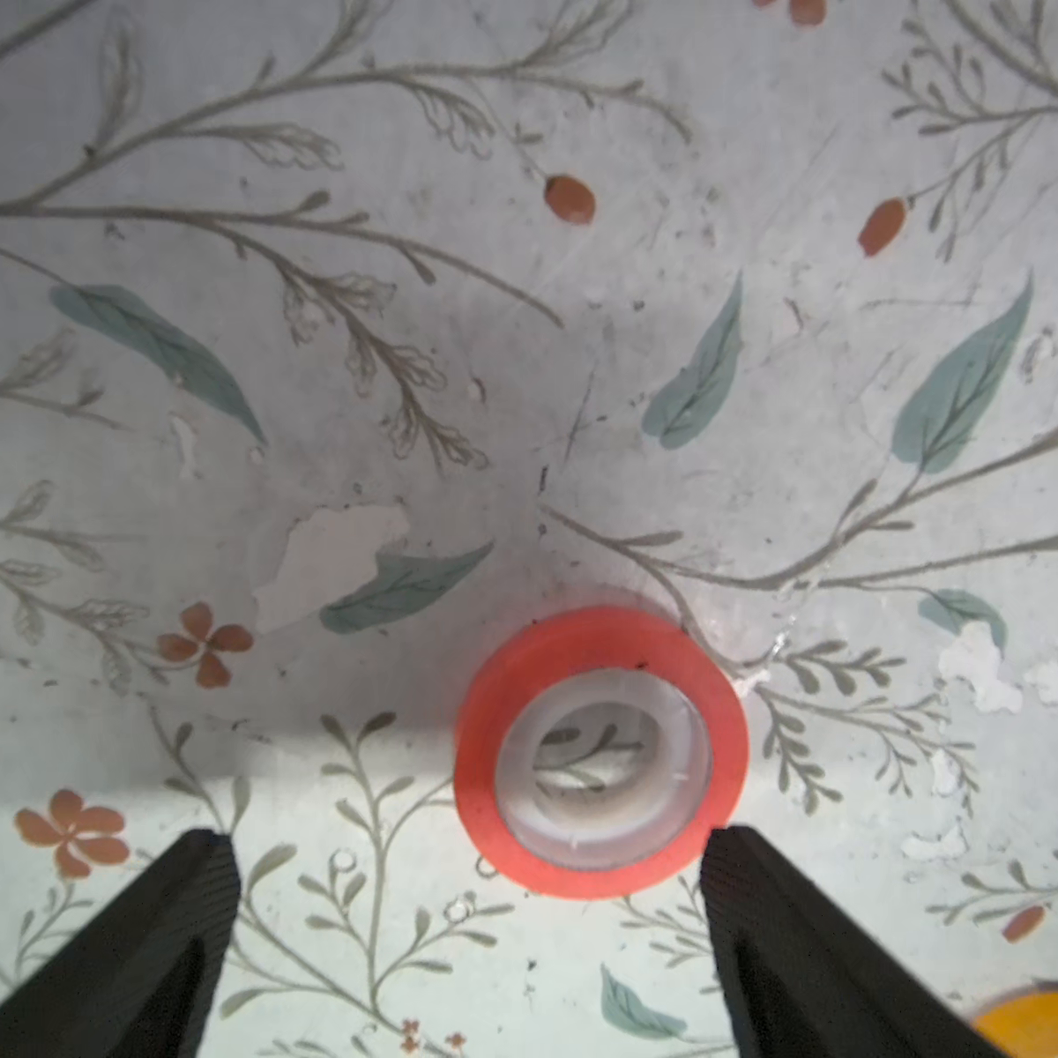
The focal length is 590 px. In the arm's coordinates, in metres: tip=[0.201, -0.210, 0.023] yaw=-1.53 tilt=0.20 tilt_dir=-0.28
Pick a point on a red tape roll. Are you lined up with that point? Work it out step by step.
Red tape roll: pixel (605, 637)
Where the gripper would land: (479, 795)
Gap right in the image ≈ 0.021 m
Gap up in the image ≈ 0.029 m
Image right, in the arm's axes = (cos(yaw), sin(yaw)) = (cos(-1.53), sin(-1.53)) = (0.041, -0.999)
Image up, in the arm's axes = (-sin(yaw), cos(yaw)) = (0.999, 0.041)
Move = gap right * image right + gap up * image up = 0.021 * (0.041, -0.999) + 0.029 * (0.999, 0.041) = (0.030, -0.020) m
New position = tip + move = (0.201, -0.210) + (0.030, -0.020) = (0.231, -0.230) m
Distance to move = sqrt(0.030^2 + (-0.020)^2) = 0.036 m
Lined up (within 0.02 m)? 0.036 >= 0.02, so no
